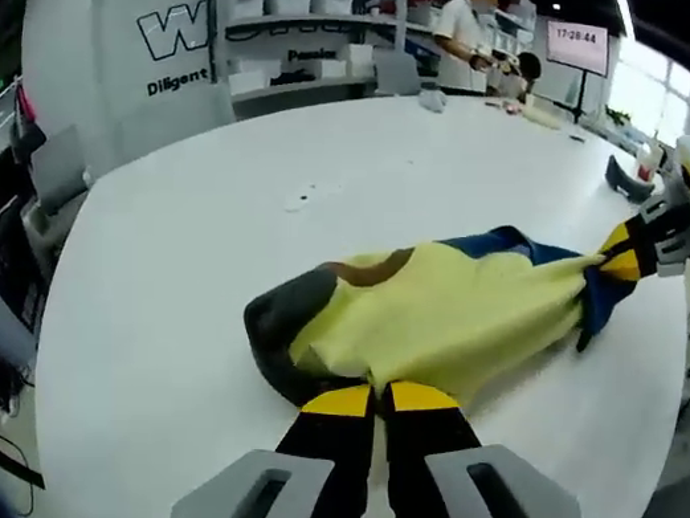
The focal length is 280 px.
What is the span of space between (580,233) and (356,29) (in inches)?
118.82

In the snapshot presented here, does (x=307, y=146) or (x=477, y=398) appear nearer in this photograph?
(x=477, y=398)

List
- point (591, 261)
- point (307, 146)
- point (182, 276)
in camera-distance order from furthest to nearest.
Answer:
point (307, 146) > point (182, 276) > point (591, 261)

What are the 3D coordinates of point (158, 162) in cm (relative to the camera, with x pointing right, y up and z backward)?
(-51.0, 25.7, -60.4)

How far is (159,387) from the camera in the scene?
19.3cm

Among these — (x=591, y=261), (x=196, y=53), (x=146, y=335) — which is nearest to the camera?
(x=591, y=261)

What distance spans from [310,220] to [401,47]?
2.446 m

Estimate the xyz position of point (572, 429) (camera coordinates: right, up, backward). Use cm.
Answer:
(19.0, -14.8, -14.5)

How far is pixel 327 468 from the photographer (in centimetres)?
5.5

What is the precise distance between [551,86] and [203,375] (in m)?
2.417

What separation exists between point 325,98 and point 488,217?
8.257ft

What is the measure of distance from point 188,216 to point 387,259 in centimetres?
31.6

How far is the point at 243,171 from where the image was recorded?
492 millimetres

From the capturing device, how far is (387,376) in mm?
112

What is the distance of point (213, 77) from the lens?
183.4 cm

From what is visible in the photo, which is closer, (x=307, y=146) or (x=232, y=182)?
(x=232, y=182)

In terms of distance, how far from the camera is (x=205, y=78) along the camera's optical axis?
180.1cm

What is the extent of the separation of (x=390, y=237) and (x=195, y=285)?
0.771 feet

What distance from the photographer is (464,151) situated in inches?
22.24

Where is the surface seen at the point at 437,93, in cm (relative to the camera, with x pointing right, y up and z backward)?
(35.2, 65.3, -92.1)

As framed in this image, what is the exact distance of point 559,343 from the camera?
209mm

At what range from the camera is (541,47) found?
2.844m

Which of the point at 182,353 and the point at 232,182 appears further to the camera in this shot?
the point at 232,182
